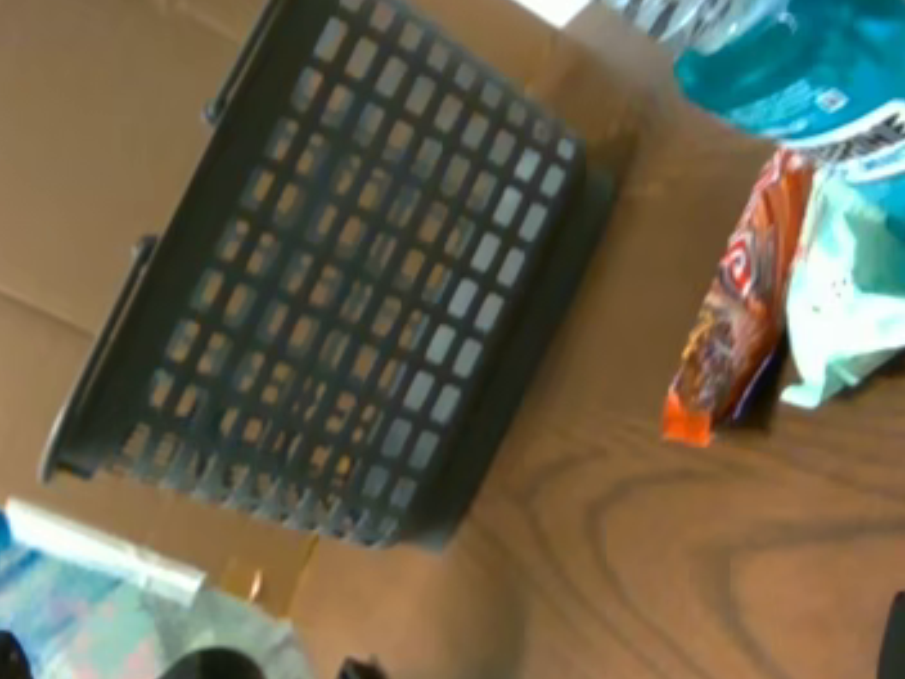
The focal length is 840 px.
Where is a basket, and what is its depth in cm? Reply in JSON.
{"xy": [340, 248], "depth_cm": 53.9}
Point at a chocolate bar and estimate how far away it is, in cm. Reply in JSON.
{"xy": [728, 312], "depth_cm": 35.1}
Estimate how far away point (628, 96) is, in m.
0.671
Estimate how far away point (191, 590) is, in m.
0.926
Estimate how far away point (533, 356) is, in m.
0.598
